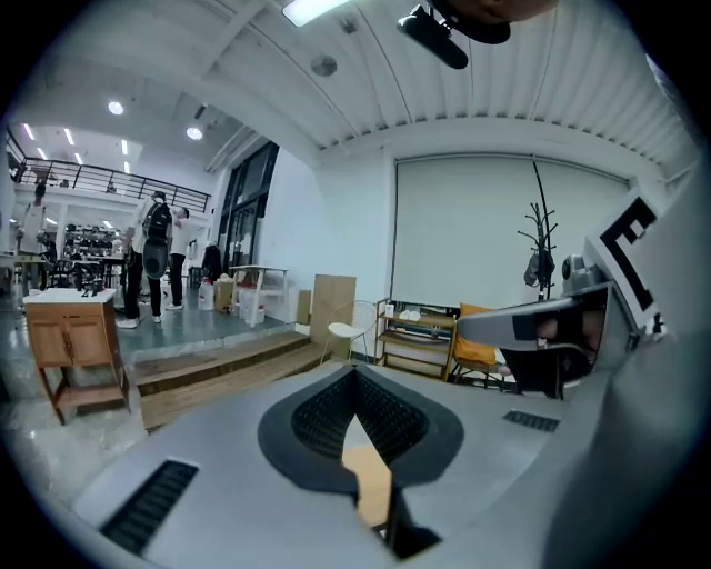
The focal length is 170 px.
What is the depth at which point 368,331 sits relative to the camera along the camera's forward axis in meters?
1.88

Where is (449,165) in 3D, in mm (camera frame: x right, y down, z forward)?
(1162, -1459, 1633)

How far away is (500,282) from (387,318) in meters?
1.25

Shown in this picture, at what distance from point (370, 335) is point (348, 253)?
99.8 centimetres

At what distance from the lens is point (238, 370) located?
1.21m

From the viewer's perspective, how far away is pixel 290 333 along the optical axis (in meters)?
2.07

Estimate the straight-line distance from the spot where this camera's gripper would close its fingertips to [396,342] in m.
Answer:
1.45

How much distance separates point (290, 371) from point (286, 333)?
737 mm

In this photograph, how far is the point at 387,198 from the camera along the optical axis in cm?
179.7

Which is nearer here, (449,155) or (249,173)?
(449,155)

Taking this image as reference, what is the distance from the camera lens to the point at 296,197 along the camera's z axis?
2.49m

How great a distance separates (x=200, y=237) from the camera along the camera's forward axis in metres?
4.54

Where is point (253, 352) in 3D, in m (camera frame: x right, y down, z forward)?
(-0.964, 0.661, 1.410)

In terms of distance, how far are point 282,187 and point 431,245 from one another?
2.71 m

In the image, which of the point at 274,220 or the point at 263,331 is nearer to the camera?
the point at 263,331

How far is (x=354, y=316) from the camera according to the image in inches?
77.00

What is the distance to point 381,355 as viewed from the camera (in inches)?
68.74

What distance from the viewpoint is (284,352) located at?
170.5 centimetres

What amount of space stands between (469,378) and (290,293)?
238.2 centimetres

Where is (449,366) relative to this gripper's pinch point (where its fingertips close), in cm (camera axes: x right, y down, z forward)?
(79.9, 64.3, 112.0)

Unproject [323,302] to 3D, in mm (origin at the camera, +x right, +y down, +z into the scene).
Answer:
(-390, 240, 2130)

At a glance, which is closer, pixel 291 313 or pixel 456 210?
pixel 456 210

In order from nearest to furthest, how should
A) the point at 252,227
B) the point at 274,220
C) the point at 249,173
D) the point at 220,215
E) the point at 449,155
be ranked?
1. the point at 449,155
2. the point at 274,220
3. the point at 252,227
4. the point at 249,173
5. the point at 220,215

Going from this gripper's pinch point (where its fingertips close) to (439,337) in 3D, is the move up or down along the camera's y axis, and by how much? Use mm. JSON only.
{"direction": "down", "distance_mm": 500}

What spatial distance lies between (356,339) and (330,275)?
86.7 cm

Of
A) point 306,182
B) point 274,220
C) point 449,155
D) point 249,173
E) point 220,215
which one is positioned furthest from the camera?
point 220,215

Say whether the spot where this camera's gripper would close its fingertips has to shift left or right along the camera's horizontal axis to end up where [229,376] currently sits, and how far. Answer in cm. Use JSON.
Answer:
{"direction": "left", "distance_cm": 104.4}
